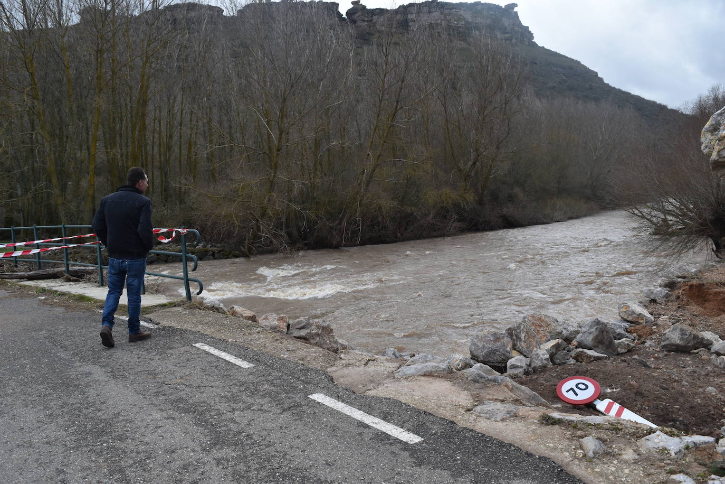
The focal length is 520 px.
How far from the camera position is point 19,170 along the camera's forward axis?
25.2 m

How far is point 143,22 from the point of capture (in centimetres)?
2364

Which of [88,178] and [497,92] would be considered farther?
[497,92]

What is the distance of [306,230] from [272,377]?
70.1ft

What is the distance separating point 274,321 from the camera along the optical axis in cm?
829

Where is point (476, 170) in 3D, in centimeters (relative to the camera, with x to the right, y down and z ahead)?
(751, -470, 3428)

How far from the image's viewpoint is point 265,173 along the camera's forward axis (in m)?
24.9

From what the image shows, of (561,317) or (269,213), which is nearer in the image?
(561,317)

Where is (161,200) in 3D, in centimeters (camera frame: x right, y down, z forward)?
(-1071, -220, 2773)

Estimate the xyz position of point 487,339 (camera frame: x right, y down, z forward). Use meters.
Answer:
(1.78, 1.38, 7.41)

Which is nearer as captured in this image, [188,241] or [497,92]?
[188,241]

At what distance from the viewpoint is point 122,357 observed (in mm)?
5645

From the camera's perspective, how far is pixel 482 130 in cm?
3331

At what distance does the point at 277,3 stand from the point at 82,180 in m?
13.1

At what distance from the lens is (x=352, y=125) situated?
97.3 ft

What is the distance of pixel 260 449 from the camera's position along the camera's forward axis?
3510 millimetres

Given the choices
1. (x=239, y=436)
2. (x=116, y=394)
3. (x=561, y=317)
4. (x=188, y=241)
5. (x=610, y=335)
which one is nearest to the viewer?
(x=239, y=436)

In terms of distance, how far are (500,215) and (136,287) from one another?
30.4m

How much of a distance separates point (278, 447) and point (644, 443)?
245cm

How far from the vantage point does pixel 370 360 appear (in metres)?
5.65

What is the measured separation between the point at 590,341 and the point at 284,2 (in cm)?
2349

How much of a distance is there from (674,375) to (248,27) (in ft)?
80.6

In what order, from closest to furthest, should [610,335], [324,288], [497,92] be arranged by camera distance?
[610,335], [324,288], [497,92]
